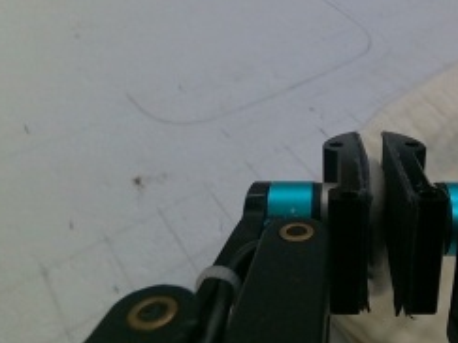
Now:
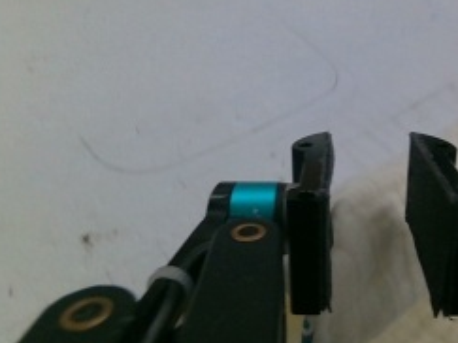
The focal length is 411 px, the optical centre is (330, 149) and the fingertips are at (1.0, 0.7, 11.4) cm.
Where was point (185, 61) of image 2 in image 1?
[222, 27]
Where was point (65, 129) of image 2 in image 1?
[112, 86]
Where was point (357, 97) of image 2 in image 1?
[391, 57]
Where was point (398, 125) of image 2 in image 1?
[433, 82]
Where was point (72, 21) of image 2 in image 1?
out of view
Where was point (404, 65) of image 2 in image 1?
[435, 28]
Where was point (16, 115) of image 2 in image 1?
[66, 75]
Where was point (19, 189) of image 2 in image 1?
[73, 138]
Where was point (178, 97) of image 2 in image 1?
[216, 58]
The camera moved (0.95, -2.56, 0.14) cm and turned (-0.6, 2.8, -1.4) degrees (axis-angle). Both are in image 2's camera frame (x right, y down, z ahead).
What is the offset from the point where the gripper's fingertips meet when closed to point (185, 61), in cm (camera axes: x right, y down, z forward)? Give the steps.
Match in image 1: (222, 27)
Lens distortion: small
Without the rotation = (222, 27) rotated by (0.6, -2.8, 1.4) degrees = (203, 18)
Parallax in y = 18 − 61 = -43 px
Pixels from centre = 18 − 149 = -131 px
Depth = (focal length × move down − pixels from centre × move ahead) ÷ parallax = (411 × (-2.56) − (-131) × 0.14) ÷ (-43) = (-1052.16 − (-18.34)) ÷ (-43) = -1033.82 ÷ (-43) = 24.0 cm
Right of the camera = (x − centre x) × depth ÷ focal length = (185 − 330) × 24.0 ÷ 411 = -8.5 cm
Down from the camera = (y − centre y) × depth ÷ focal length = (61 − 149) × 24.0 ÷ 411 = -5.1 cm
Offset = (right, down, depth) − fingertips = (-8.5, -5.1, 24.0) − (1.0, 0.7, 11.4) = (-9.5, -5.8, 12.6) cm
Would closing now pinch that exact spot? no
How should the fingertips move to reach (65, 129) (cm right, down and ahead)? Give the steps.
Match in image 1: (112, 86)
Lens distortion: small
Without the rotation = (112, 86) rotated by (0.6, -2.8, 1.4) degrees = (87, 74)
Parallax in y = 74 − 129 = -55 px
Pixels from centre = 74 − 149 = -75 px
Depth = (focal length × move down − pixels from centre × move ahead) ÷ parallax = (411 × (-2.56) − (-75) × 0.14) ÷ (-55) = (-1052.16 − (-10.5)) ÷ (-55) = -1041.66 ÷ (-55) = 18.9 cm
Right of the camera = (x − centre x) × depth ÷ focal length = (65 − 330) × 18.9 ÷ 411 = -12.2 cm
Down from the camera = (y − centre y) × depth ÷ focal length = (129 − 149) × 18.9 ÷ 411 = -0.9 cm
Offset = (right, down, depth) − fingertips = (-12.2, -0.9, 18.9) − (1.0, 0.7, 11.4) = (-13.2, -1.6, 7.5) cm
Would closing now pinch that exact spot? no
